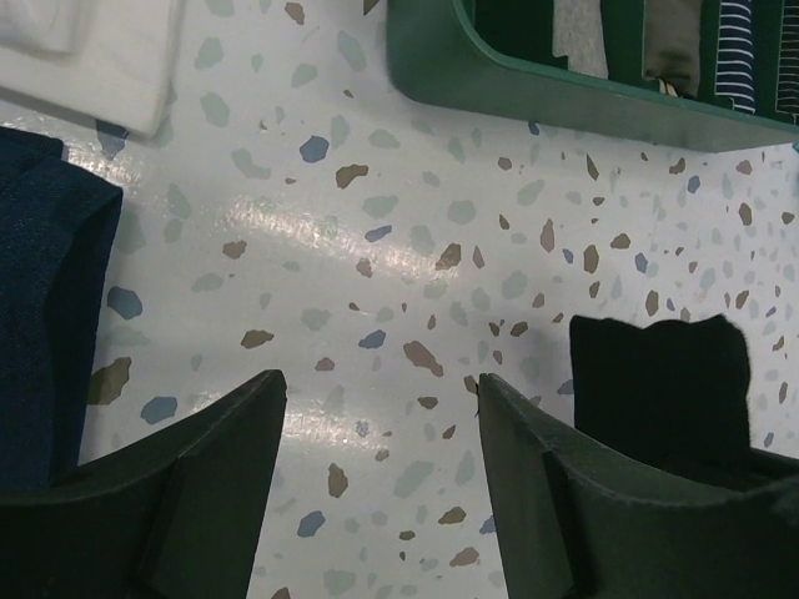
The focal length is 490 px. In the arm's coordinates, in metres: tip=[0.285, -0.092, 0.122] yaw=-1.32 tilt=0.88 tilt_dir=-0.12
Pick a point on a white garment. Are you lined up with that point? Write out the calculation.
White garment: at (90, 56)
Spot straight below the gripper: (300, 342)
Gap right in the picture ≈ -0.087 m
Gap up in the picture ≈ 0.118 m
Picture right, in the arm's axes = (cos(yaw), sin(yaw)) = (cos(-1.32), sin(-1.32)) = (0.248, -0.969)
Picture up, in the arm's axes = (-sin(yaw), cos(yaw)) = (0.969, 0.248)
Move = gap right * picture right + gap up * picture up = -0.087 * (0.248, -0.969) + 0.118 * (0.969, 0.248) = (0.093, 0.114) m
Target = tip + move = (0.285, -0.092) + (0.093, 0.114) = (0.378, 0.022) m
Distance to move = sqrt(0.093^2 + 0.114^2) = 0.147 m
Lined up (within 0.02 m)? 0.147 >= 0.02, so no
